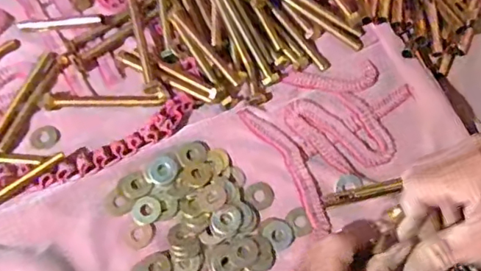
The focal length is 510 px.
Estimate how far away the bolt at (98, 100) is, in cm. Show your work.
Edge pixels: (43, 102), (168, 98)
Physical span ~ 11.7 cm
Span in the image = sqrt((168 - 43)**2 + (102 - 98)**2) = 125 px
Depth = focal length * physical span / span in the image = 510 * 11.7 / 125 = 47.7 cm
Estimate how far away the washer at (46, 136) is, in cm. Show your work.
Edge pixels: (29, 138), (60, 138)
Physical span ~ 2.8 cm
Span in the image = 60 - 29 = 31 px
Depth = focal length * physical span / span in the image = 510 * 2.8 / 31 = 46.1 cm
